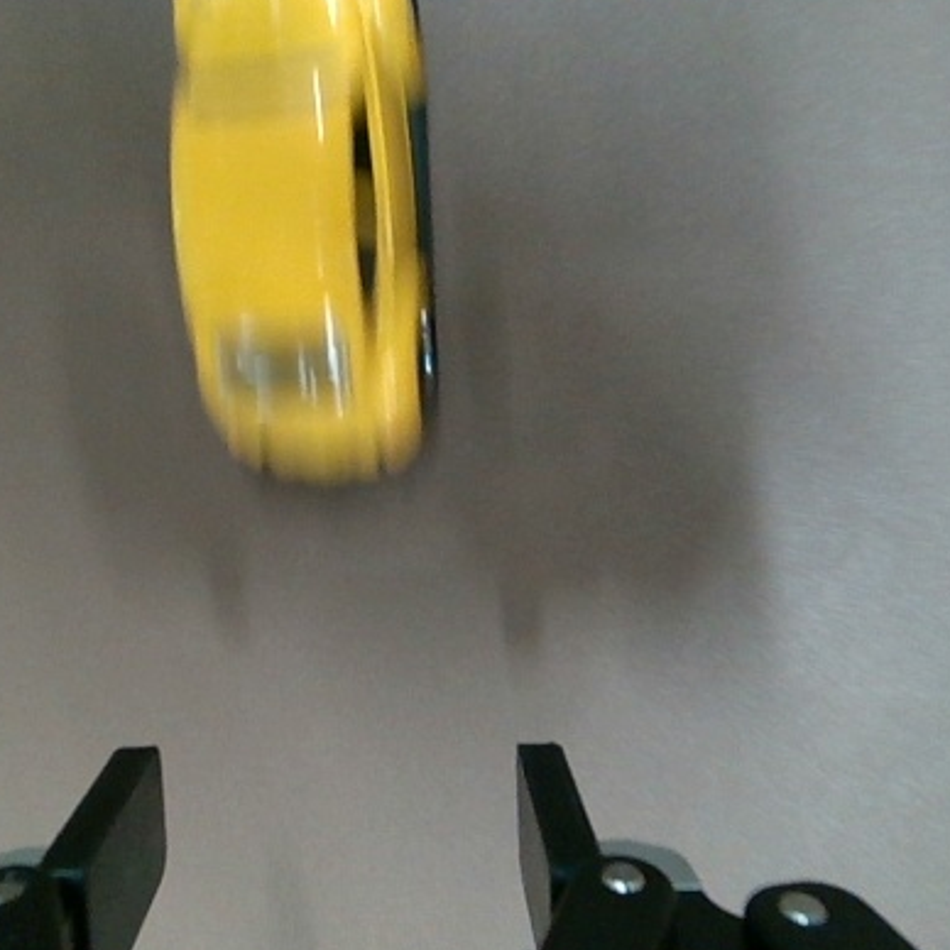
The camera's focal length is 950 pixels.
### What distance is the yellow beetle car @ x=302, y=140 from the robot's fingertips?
107 millimeters

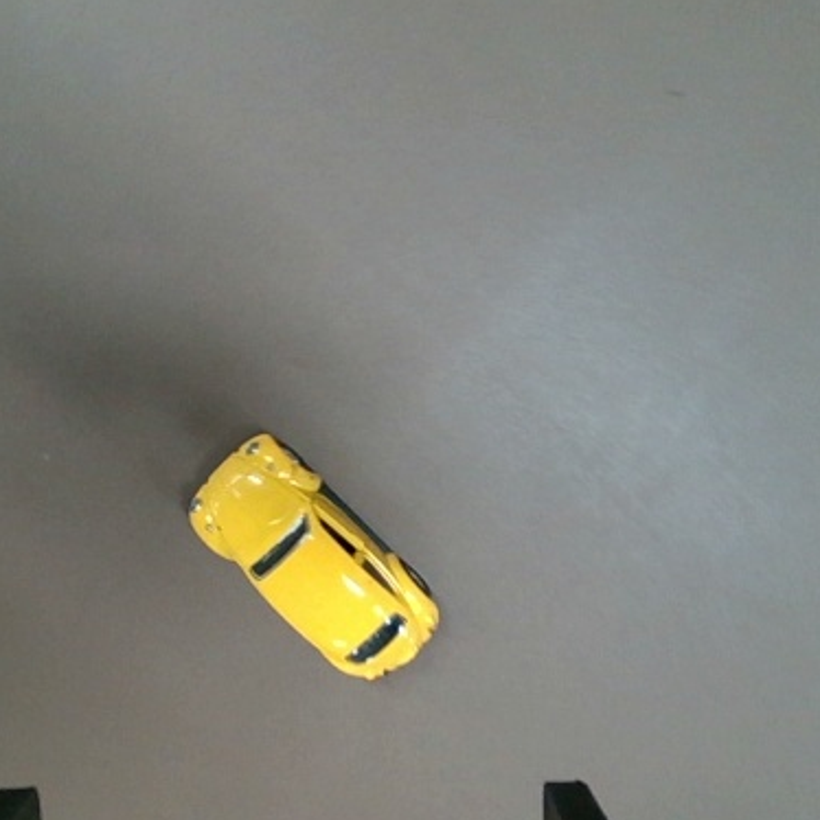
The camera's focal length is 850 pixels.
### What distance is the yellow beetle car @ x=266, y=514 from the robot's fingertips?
145 millimeters

